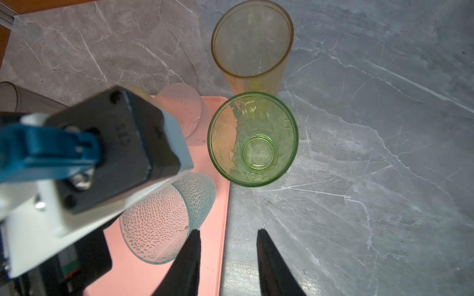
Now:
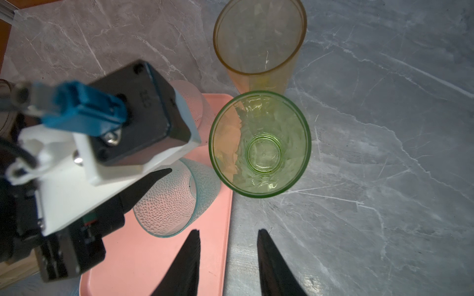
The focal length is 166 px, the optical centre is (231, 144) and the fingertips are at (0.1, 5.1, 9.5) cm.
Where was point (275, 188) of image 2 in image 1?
[266, 181]
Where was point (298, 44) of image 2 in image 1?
[286, 51]
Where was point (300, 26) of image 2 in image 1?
[288, 34]
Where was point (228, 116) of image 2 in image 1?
[225, 114]
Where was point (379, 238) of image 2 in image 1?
[365, 229]
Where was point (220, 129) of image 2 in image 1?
[217, 127]
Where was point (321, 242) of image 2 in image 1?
[312, 235]
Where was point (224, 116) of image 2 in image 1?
[221, 115]
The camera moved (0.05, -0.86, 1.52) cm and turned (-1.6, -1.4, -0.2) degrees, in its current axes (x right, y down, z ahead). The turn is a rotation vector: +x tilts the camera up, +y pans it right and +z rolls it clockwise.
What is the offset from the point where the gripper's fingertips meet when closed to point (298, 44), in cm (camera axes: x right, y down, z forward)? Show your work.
Same point in image 1: (286, 51)
Lens distortion: small
With the camera's turn undone = (286, 51) rotated by (1.6, 1.4, 0.2) degrees = (292, 44)
Disparity in x = 292 - 298 = -6 px, too small to triangulate
Depth ≈ 14.0 cm
Right of the camera ≈ 5.6 cm
Down from the camera ≈ -7.9 cm
From the fingertips = (right, down, depth) - fingertips = (5.6, -7.9, 14.0) - (0.1, 5.1, 9.5) = (5.5, -13.0, 4.5) cm
Is that point where the fingertips would close? no
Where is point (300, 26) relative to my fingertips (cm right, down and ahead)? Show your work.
Same point in image 1: (288, 34)
Lens distortion: small
With the camera's turn undone = (288, 34) rotated by (1.6, 1.4, 0.2) degrees = (294, 26)
Disparity in x = 294 - 300 = -6 px, too small to triangulate
Depth ≈ 14.2 cm
Right of the camera ≈ 5.8 cm
Down from the camera ≈ -9.4 cm
From the fingertips = (right, down, depth) - fingertips = (5.8, -9.4, 14.2) - (0.1, 5.1, 9.5) = (5.7, -14.5, 4.7) cm
Is that point where the fingertips would close? no
